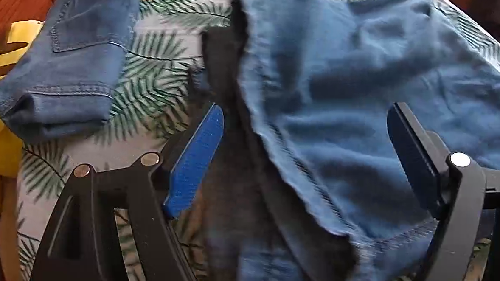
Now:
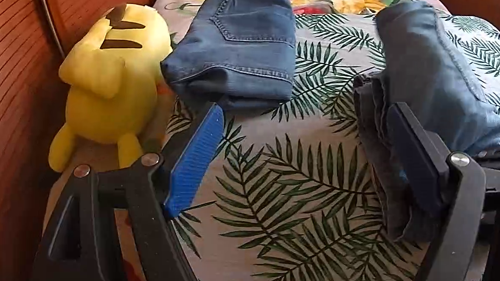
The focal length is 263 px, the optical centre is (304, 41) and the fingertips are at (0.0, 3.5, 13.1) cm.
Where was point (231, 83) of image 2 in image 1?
[39, 111]
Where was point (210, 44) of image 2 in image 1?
[38, 63]
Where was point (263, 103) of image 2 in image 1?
[81, 126]
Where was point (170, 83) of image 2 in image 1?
[1, 118]
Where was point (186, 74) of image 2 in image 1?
[7, 107]
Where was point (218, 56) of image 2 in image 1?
[33, 78]
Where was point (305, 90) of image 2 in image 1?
[132, 101]
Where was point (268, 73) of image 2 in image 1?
[78, 89]
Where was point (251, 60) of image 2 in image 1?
[65, 75]
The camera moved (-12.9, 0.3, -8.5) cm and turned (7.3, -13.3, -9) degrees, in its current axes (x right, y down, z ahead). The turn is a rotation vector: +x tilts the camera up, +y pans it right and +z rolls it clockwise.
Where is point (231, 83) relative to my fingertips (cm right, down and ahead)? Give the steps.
In image 1: (39, 111)
Lens distortion: too large to triangulate
Depth by eye ≈ 26.3 cm
Right of the camera ≈ -7.5 cm
Down from the camera ≈ 4.3 cm
Offset = (right, down, depth) - fingertips = (-7.5, 4.3, 26.3) - (0.0, 3.5, 13.1) = (-7.5, 0.8, 13.2) cm
Would closing now pinch that exact spot? no
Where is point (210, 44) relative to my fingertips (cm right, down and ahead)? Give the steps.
In image 1: (38, 63)
Lens distortion: too large to triangulate
Depth by eye ≈ 31.3 cm
Right of the camera ≈ -11.7 cm
Down from the camera ≈ 0.4 cm
Offset = (right, down, depth) - fingertips = (-11.7, 0.4, 31.3) - (0.0, 3.5, 13.1) = (-11.7, -3.1, 18.2) cm
Would closing now pinch that exact spot? no
